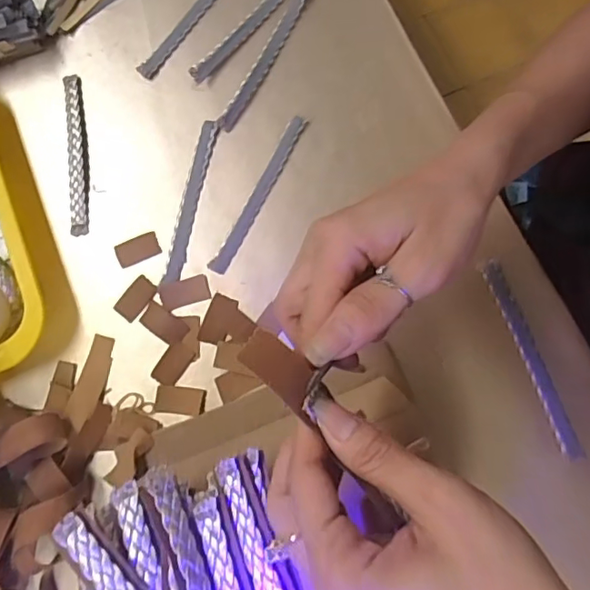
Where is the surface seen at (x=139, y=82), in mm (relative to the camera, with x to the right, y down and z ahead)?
(-132, -180, 418)

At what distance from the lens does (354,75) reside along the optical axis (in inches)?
16.72

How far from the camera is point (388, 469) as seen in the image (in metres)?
0.223

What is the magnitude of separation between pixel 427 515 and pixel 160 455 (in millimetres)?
233

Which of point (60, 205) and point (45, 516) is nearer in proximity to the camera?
point (45, 516)

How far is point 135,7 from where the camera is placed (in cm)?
41.9

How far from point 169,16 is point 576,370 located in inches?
16.60

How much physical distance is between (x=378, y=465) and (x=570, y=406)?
0.242m

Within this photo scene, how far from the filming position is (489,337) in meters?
0.406

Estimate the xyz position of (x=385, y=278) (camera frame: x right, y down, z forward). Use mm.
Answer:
(38, -9, 234)

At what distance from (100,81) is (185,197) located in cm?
12.9

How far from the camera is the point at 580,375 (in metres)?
0.411

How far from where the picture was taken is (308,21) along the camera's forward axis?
422 millimetres

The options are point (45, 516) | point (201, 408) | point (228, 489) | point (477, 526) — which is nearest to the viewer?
point (477, 526)

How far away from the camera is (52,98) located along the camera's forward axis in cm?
42.0

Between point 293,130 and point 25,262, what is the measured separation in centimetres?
22.6

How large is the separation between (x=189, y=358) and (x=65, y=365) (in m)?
0.095

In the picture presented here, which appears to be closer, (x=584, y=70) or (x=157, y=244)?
(x=584, y=70)

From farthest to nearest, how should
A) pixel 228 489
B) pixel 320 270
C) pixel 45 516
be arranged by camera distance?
1. pixel 45 516
2. pixel 228 489
3. pixel 320 270

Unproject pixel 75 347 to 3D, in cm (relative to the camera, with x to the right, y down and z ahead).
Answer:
(-16.9, 3.8, 41.2)

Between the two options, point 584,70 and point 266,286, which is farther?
point 266,286

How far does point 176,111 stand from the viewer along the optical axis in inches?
16.70

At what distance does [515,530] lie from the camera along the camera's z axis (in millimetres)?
211
